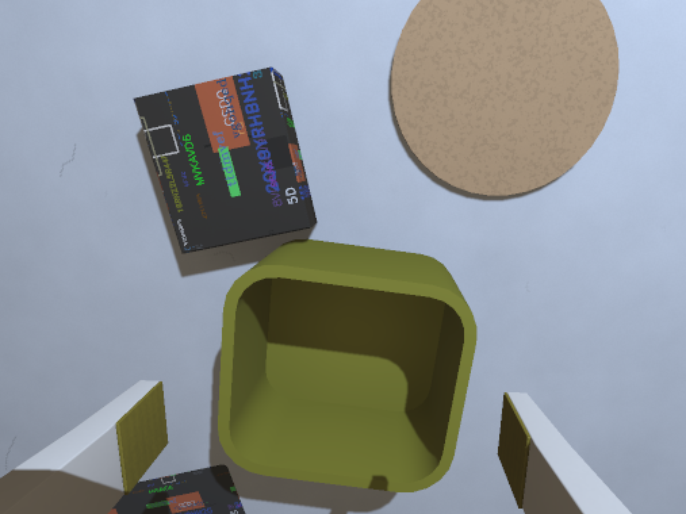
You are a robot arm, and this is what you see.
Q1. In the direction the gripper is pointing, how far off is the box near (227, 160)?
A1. 11.3 centimeters

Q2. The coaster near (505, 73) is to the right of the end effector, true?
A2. yes

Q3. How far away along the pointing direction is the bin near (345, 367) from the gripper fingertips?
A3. 13.2 centimeters

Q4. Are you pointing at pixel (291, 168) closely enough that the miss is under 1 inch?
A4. no

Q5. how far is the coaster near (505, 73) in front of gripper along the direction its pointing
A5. 12.9 centimeters

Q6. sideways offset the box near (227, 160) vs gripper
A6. left 5.8 centimeters

